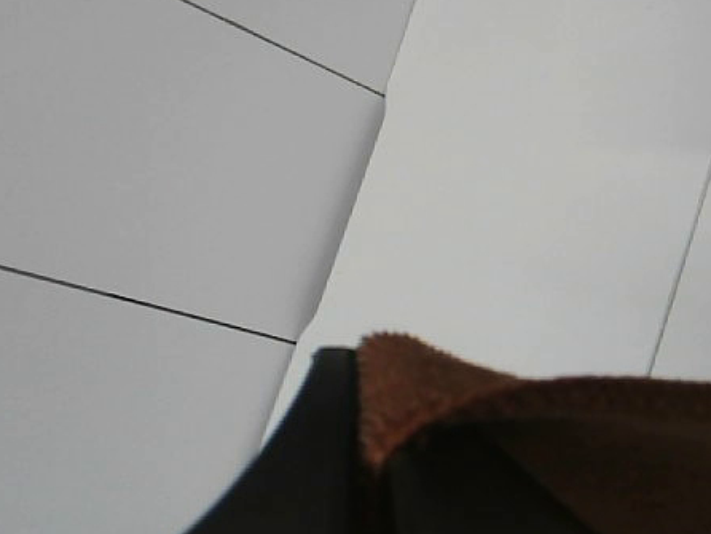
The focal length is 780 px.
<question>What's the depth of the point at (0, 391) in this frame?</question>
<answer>0.915 m from the camera.</answer>
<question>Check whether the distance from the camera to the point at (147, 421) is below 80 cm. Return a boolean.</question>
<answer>False</answer>
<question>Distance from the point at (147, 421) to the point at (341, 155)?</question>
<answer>Approximately 0.426 m.</answer>
